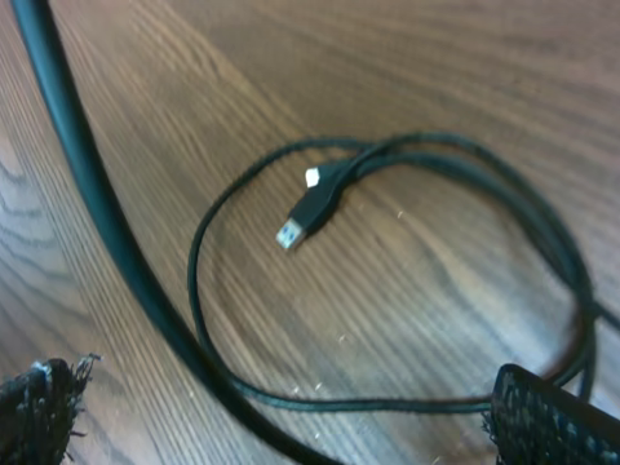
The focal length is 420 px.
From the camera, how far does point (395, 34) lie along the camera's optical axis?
0.832 feet

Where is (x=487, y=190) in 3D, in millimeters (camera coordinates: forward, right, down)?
(201, 84, -20)

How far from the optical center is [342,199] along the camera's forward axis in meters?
0.218

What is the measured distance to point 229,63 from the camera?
0.280 metres

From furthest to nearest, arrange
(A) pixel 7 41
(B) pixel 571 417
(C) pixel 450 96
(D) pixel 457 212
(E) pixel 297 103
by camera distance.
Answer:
1. (A) pixel 7 41
2. (E) pixel 297 103
3. (C) pixel 450 96
4. (D) pixel 457 212
5. (B) pixel 571 417

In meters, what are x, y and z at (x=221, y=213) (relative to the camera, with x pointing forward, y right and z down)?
(0.234, -0.050, -0.010)

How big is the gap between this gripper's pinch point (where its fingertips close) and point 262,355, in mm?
106

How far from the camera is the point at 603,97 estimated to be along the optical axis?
0.674ft

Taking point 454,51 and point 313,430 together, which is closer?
point 313,430

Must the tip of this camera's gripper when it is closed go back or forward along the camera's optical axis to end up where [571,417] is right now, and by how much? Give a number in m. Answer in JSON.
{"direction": "back", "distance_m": 0.024}

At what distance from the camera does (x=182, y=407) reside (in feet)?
0.642

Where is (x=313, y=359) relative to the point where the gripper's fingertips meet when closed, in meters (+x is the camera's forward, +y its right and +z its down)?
(0.095, 0.006, 0.023)

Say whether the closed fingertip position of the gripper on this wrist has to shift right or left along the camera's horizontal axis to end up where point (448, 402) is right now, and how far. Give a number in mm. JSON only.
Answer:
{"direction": "right", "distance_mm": 60}

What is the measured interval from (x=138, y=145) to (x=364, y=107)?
0.487 feet

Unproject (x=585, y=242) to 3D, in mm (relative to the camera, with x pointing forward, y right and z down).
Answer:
(182, 117, 4)

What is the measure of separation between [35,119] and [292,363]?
0.278m

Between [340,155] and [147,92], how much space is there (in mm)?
155

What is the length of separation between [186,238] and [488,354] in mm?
161

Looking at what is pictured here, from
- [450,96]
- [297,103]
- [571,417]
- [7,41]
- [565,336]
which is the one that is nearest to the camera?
[571,417]

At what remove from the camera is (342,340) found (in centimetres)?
19.0

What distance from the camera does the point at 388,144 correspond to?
0.730ft

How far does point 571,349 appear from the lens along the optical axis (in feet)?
0.550

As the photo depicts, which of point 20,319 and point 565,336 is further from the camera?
point 20,319

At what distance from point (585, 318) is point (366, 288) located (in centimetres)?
8.8

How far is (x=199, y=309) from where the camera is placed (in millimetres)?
212

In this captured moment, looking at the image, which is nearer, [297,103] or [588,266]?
[588,266]

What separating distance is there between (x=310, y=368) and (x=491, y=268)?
0.091m
